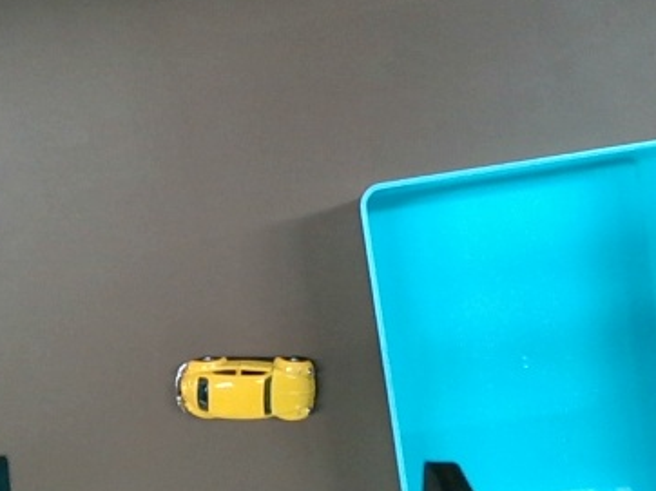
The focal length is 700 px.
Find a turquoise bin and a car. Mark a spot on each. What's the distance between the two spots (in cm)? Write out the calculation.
Turquoise bin: at (560, 299), depth: about 55.5 cm
Car: at (221, 386), depth: about 53.7 cm
Offset across the image: about 27.5 cm
Depth offset = 55.5 - 53.7 = 1.8 cm
Straight-line distance = sqrt(offset across the image^2 + depth offset^2) = sqrt(27.5^2 + 1.8^2) = 27.6 cm
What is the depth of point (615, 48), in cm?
55.1
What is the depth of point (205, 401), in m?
0.541
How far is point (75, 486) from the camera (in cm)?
57.6
